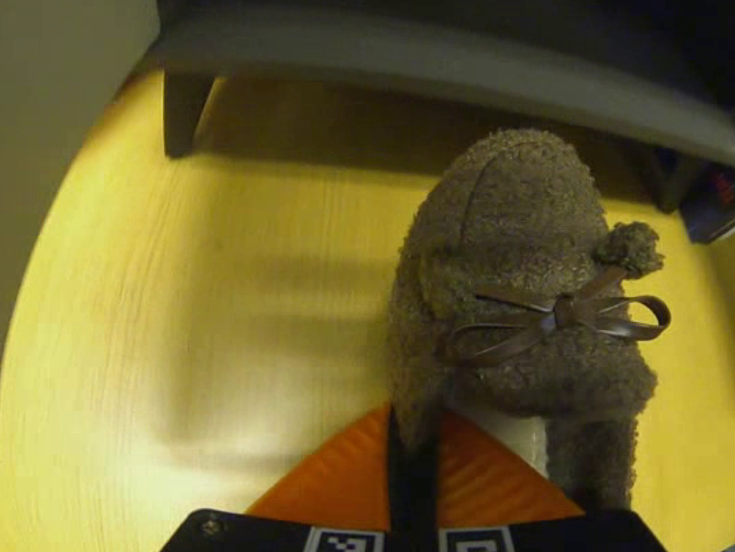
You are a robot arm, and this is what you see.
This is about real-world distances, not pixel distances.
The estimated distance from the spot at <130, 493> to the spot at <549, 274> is 0.299 m.
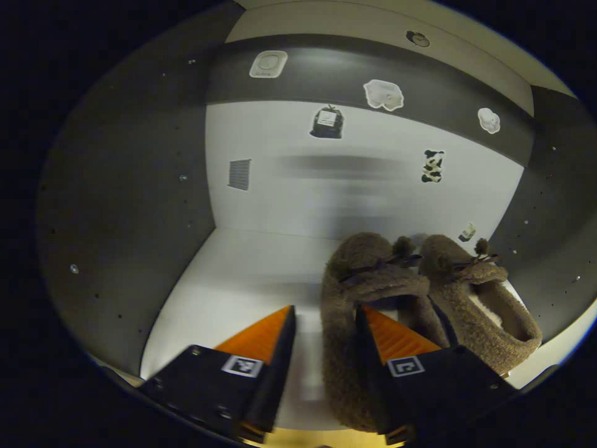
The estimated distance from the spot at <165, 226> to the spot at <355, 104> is 0.236 m.
